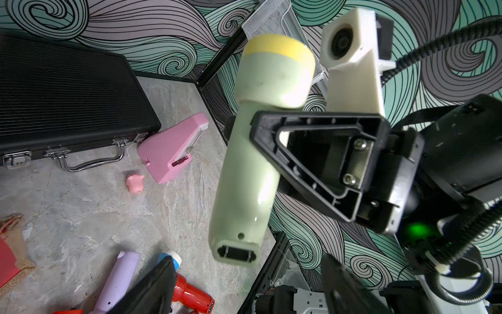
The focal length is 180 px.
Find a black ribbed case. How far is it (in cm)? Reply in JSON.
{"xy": [68, 103], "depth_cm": 33.1}
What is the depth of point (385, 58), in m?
0.134
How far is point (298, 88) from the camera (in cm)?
10.4
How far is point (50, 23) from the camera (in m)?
0.360
